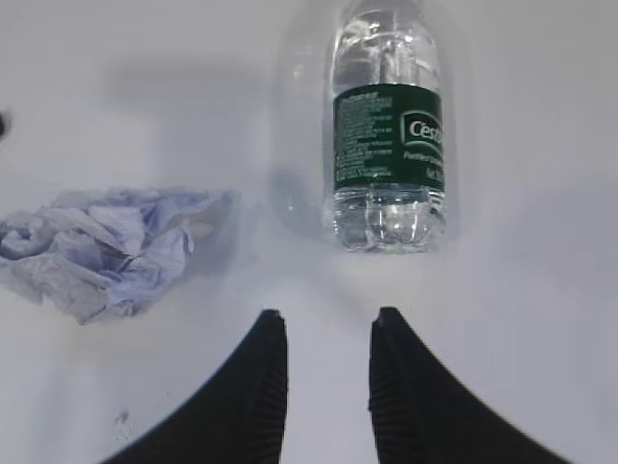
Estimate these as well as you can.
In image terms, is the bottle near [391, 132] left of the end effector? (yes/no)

No.

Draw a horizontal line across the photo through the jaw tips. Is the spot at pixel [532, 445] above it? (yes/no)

No.

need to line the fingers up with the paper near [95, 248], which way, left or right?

Left.

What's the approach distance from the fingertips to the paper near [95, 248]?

13.1 cm.

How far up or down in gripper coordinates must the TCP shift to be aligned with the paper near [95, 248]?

Down 4.8 cm.

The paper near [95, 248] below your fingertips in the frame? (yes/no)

No.

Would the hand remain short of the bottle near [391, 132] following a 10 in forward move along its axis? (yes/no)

No.

